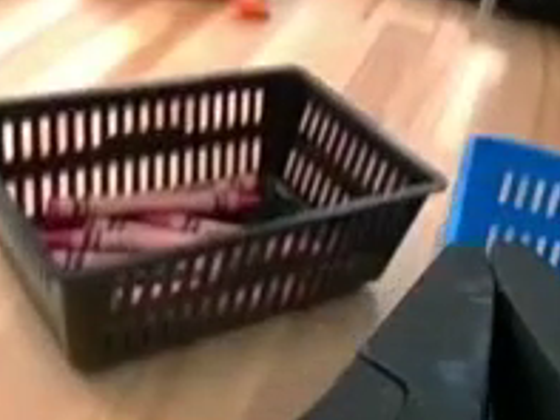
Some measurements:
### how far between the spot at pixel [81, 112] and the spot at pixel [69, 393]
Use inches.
4.6 inches.

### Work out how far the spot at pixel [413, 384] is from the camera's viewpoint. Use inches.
2.8 inches.

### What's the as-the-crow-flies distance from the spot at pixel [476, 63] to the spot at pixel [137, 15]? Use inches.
8.8 inches.

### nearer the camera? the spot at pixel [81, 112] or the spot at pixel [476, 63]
The spot at pixel [81, 112].

